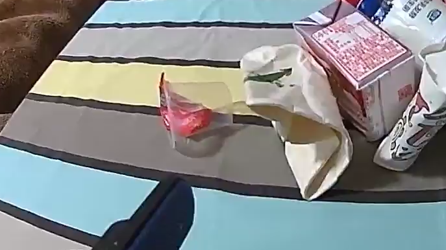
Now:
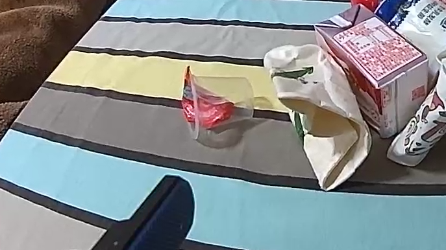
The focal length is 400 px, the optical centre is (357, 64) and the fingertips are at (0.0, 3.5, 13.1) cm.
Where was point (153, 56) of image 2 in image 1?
[134, 62]
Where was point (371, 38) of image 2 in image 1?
[351, 35]
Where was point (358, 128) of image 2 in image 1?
[339, 133]
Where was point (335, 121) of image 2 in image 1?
[313, 126]
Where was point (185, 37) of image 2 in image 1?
[167, 41]
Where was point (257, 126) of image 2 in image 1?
[238, 132]
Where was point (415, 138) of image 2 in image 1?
[402, 143]
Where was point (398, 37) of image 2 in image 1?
[381, 32]
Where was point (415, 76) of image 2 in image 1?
[399, 75]
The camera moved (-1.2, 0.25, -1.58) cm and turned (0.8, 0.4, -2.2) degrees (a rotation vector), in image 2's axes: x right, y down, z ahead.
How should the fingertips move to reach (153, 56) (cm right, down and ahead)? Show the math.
Match in image 1: (134, 62)
Lens distortion: too large to triangulate
Depth by eye ≈ 30.1 cm
Right of the camera ≈ -16.9 cm
Down from the camera ≈ -0.7 cm
From the fingertips = (right, down, depth) − fingertips = (-16.9, -0.7, 30.1) − (0.0, 3.5, 13.1) = (-16.9, -4.2, 17.0) cm
Is that point where the fingertips would close? no
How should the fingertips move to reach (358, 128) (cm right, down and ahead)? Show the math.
Match in image 1: (339, 133)
Lens distortion: small
Without the rotation = (339, 133) rotated by (-0.8, -0.4, 2.2) degrees = (333, 138)
Parallax in x = 333 − 358 = -25 px
Pixels from centre = 333 − 357 = -24 px
Depth = (focal length × move right − pixels from centre × move ahead) / parallax = (400 × (-1.2) − (-24) × (-1.58)) / (-25) = (-480 − 37.92) / (-25) = -517.92 / (-25) = 20.7 cm
Right of the camera = (x − centre x) × depth / focal length = (358 − 357) × 20.7 / 400 = 0.1 cm
Down from the camera = (y − centre y) × depth / focal length = (128 − 64) × 20.7 / 400 = 3.3 cm
From the fingertips = (right, down, depth) − fingertips = (0.1, 3.3, 20.7) − (0.0, 3.5, 13.1) = (0.1, -0.2, 7.6) cm
Is that point where the fingertips would close? no
